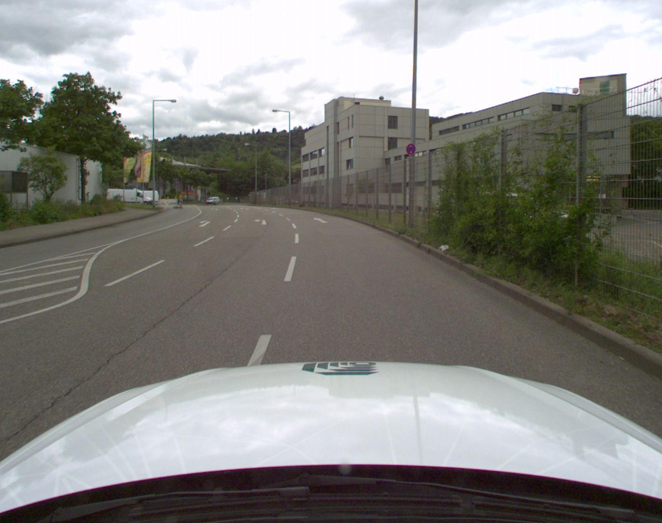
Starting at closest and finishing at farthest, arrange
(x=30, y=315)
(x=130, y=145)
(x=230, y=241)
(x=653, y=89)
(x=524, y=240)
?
(x=653, y=89) → (x=30, y=315) → (x=524, y=240) → (x=230, y=241) → (x=130, y=145)

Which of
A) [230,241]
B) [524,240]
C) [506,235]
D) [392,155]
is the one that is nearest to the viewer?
[524,240]

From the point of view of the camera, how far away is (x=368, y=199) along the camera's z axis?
77.8ft

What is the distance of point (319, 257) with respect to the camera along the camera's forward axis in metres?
10.9

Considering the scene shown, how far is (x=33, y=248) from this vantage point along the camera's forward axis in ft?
49.2

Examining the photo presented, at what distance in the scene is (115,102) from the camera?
109 feet

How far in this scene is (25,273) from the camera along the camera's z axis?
31.5ft

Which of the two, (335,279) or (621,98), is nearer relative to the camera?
(621,98)

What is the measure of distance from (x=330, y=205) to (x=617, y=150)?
30.0 m

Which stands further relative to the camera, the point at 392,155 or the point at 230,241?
the point at 392,155

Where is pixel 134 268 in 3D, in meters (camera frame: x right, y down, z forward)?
(-4.27, 0.11, 9.99)

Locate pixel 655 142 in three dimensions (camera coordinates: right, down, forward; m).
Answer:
(3.31, -1.20, 4.45)

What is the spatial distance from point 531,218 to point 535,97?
151ft

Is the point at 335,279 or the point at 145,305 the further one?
the point at 335,279

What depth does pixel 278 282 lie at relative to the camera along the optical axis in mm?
7969

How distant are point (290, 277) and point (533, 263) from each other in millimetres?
4137

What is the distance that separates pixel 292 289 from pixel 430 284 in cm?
227

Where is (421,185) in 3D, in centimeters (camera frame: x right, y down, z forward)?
(292, -243, 1435)

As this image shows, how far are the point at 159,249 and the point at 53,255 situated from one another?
8.85ft

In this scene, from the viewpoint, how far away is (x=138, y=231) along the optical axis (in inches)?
837

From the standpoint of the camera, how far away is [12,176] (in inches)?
917

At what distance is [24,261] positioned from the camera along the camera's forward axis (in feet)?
38.3

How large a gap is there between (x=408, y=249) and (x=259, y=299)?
6090mm
